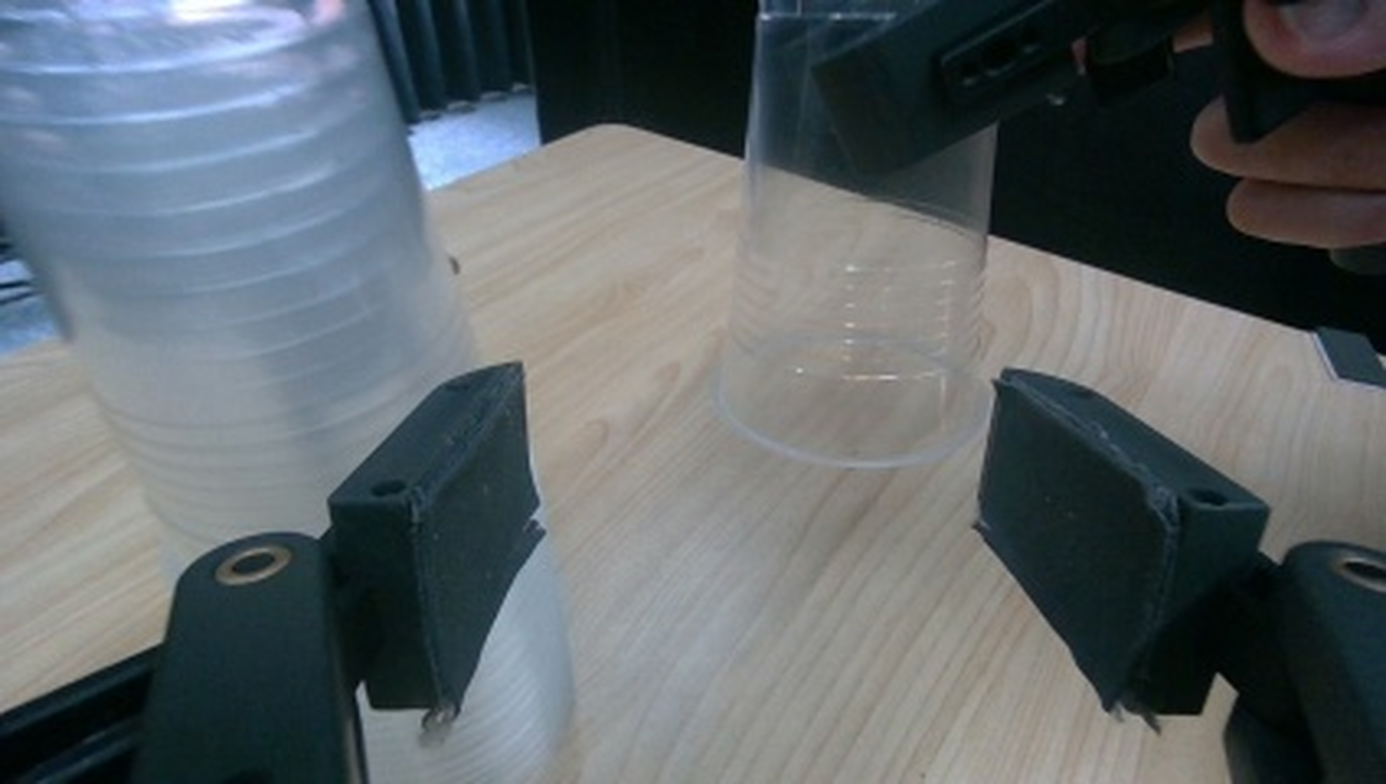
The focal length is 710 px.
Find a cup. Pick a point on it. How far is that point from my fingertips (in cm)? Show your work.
Where the fingertips would meet: pixel (753, 439), depth ≈ 11.4 cm
Cup: pixel (848, 383), depth ≈ 15.4 cm
Ahead = object depth − fingertip depth = 15.4 − 11.4 = 4.0 cm
Right of the fingertips ≈ 2.4 cm
Down from the fingertips ≈ -0.9 cm
Distance = √(ahead² + right² + down²) = √(4.0² + 2.4² + (-0.9)²) = 4.8 cm
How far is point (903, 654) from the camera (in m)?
0.220
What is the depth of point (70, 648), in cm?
21.7
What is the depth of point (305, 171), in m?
0.092
